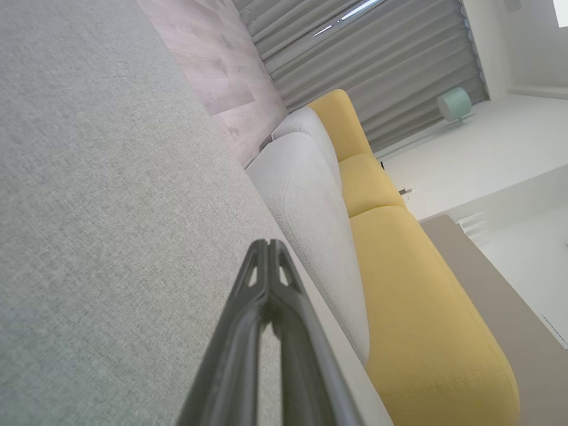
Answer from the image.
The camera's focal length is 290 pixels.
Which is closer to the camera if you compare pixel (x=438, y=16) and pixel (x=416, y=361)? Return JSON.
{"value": "pixel (x=416, y=361)"}
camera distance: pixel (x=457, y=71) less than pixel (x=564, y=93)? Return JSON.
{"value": false}
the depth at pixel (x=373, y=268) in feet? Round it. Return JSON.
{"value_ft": 4}
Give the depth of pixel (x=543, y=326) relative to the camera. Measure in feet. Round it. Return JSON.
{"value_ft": 3}
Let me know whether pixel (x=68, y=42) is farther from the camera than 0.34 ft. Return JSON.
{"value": true}
